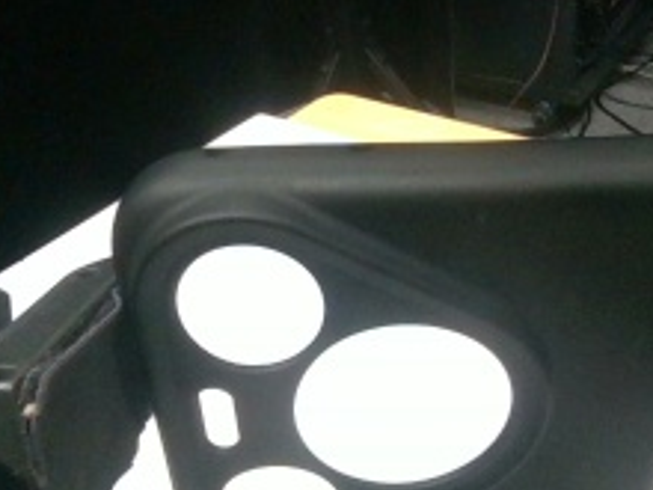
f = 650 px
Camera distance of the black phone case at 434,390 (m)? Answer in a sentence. Looking through the camera, the black phone case at 434,390 is about 0.081 m away.
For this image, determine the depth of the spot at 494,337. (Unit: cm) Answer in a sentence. The distance between the lens and the spot at 494,337 is 7.8 cm.
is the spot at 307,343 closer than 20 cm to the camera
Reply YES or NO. YES
